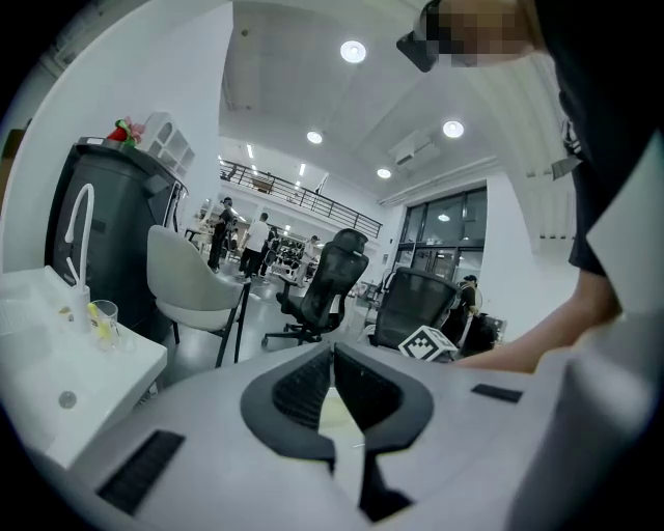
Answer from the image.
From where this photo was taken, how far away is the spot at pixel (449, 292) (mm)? 947 millimeters
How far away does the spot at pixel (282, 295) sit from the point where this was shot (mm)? 1246 millimeters
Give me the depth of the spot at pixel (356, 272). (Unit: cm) 128.0 centimeters
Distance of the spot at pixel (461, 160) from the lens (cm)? 339.9 centimeters
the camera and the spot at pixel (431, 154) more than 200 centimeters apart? yes
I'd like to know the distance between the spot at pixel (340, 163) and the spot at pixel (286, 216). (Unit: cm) 316.2 centimeters
